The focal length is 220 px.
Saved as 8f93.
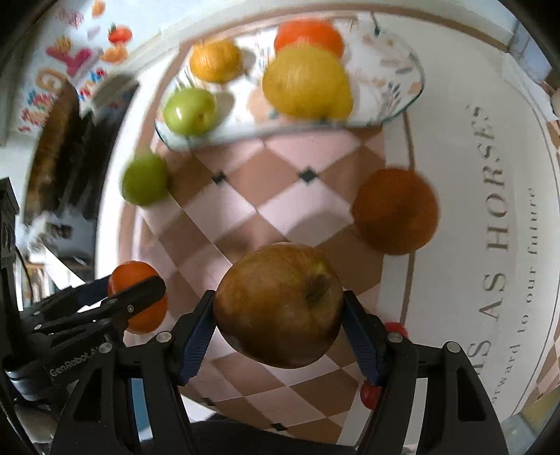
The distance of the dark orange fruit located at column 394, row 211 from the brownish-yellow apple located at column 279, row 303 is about 7.2 cm.
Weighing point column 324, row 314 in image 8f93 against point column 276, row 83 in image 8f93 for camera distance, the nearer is point column 324, row 314 in image 8f93.
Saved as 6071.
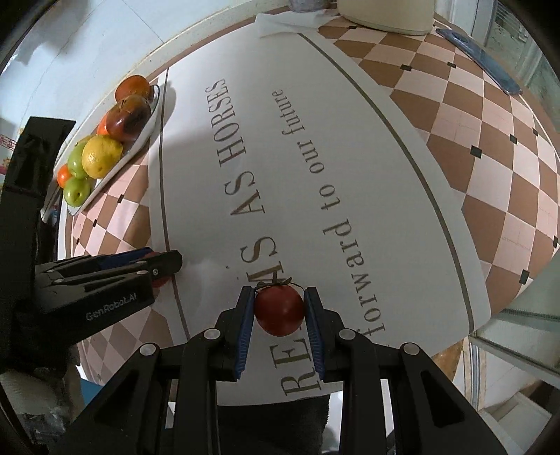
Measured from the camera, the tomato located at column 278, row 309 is 10.5 cm away.
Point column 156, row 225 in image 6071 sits 19.9 cm from the camera.
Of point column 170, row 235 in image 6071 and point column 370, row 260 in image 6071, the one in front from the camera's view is point column 370, row 260 in image 6071.
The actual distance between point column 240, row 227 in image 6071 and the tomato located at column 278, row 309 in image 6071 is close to 8.3 cm.
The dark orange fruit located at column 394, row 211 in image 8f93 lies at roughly 9.8 cm from the camera.
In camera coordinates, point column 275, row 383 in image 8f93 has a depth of 16.2 cm.
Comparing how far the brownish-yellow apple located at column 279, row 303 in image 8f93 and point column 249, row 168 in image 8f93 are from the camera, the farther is point column 249, row 168 in image 8f93.
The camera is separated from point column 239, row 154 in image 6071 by 18.3 cm.
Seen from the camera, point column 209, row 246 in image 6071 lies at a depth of 17.5 cm.
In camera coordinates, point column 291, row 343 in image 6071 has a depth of 14.2 cm.
